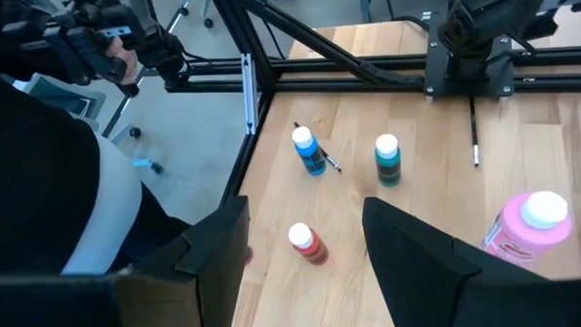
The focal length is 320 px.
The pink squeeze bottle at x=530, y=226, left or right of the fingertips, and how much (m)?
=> It comes to 0.210 metres right.
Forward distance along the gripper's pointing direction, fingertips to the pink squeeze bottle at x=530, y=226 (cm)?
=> 14.2 centimetres forward.
